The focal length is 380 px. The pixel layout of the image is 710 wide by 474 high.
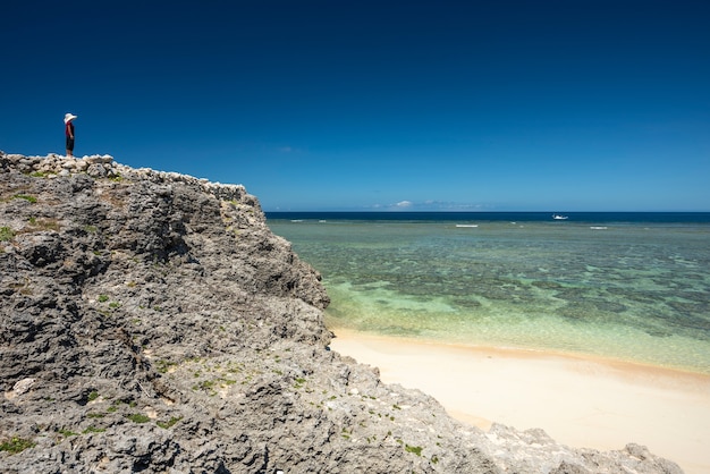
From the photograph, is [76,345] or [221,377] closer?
[76,345]

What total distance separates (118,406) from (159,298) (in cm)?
316

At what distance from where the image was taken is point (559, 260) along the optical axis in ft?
137

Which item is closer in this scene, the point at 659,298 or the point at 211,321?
the point at 211,321

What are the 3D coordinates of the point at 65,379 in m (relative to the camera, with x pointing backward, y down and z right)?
(-5.75, 2.15, -4.39)

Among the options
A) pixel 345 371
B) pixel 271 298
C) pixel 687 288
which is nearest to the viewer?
pixel 345 371

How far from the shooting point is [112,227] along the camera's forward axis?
8.71 meters

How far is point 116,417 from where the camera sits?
543 cm

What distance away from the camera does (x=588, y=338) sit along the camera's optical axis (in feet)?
63.0

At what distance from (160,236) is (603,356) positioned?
18723mm

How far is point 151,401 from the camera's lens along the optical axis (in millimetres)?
6016

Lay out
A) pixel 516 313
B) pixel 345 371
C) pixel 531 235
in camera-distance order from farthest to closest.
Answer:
pixel 531 235 > pixel 516 313 > pixel 345 371

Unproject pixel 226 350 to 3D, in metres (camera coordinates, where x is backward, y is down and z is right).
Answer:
(-8.33, 2.50, -2.82)

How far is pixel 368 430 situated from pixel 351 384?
167 centimetres

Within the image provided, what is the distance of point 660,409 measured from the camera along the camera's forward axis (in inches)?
500

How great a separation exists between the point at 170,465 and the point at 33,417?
192cm

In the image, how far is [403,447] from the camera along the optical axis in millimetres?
6711

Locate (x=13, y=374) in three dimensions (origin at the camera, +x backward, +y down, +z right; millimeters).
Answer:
(-5391, 1956, -4853)

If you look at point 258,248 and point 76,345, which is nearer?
point 76,345

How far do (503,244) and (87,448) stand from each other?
59.9 metres

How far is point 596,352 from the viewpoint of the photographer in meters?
17.7

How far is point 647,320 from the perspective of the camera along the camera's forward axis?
21.6m

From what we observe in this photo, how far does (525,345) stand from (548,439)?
10715mm
